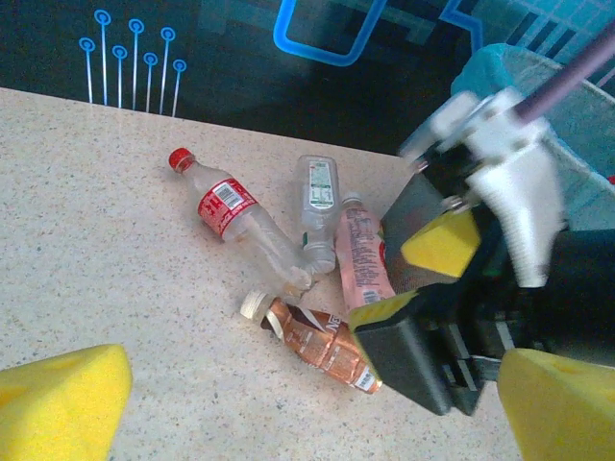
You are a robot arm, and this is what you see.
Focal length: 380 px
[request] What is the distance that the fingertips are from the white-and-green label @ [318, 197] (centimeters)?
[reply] Around 40.4 centimeters to the white-and-green label @ [318, 197].
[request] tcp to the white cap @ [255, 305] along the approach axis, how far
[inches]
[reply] Around 9.8 inches forward.
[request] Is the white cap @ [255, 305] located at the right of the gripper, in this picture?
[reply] Nope
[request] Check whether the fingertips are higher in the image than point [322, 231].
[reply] Nope.
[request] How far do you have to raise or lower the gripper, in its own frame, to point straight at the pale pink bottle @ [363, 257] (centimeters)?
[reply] It's 16.5 centimeters down.
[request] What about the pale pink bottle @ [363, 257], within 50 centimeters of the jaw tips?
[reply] Yep
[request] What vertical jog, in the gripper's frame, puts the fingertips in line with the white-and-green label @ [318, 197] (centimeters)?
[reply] Go 11.2 centimeters down.
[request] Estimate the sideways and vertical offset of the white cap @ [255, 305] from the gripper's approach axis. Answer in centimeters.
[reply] Shift 6.1 centimeters left and 17.9 centimeters down.
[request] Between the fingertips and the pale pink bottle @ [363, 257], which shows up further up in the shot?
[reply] In the shot, the pale pink bottle @ [363, 257] appears further up.
